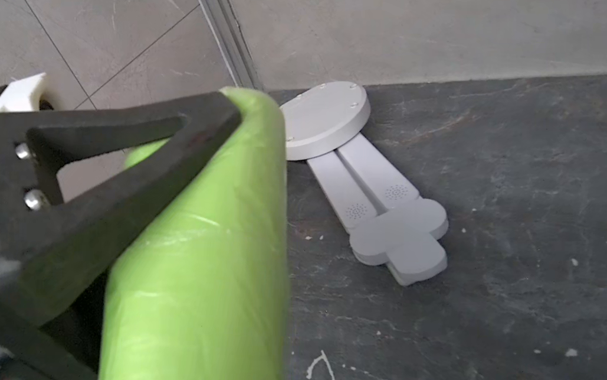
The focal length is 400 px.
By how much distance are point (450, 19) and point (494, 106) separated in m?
0.121

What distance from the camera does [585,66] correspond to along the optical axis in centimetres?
50.7

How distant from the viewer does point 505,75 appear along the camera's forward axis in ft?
1.813

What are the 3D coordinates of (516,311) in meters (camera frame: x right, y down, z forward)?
(0.141, 0.080, 0.328)

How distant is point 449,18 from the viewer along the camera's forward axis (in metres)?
0.545

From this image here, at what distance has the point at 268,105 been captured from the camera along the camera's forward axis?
0.131 metres

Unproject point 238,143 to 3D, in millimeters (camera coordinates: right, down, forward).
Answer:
(-19, -12, 113)

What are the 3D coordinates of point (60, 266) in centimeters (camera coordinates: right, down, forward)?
(-5.5, 1.6, 7.9)

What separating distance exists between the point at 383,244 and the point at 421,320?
2.44 inches

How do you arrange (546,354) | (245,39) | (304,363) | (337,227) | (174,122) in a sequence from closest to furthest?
(174,122)
(546,354)
(304,363)
(337,227)
(245,39)

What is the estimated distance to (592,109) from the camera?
448 millimetres

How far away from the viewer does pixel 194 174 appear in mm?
104

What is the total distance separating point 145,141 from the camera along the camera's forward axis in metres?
0.117

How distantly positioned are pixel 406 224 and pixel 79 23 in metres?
0.508

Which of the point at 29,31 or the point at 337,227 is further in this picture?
the point at 29,31

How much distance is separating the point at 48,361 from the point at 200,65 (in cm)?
68.4

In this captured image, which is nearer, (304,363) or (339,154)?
(304,363)

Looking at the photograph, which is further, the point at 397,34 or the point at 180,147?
the point at 397,34

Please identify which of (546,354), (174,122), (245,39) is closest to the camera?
(174,122)

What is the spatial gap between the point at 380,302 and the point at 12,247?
0.322 metres

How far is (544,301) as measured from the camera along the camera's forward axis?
1.075ft

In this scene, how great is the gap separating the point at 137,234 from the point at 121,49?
59.2 centimetres

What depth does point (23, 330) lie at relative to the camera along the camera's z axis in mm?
78
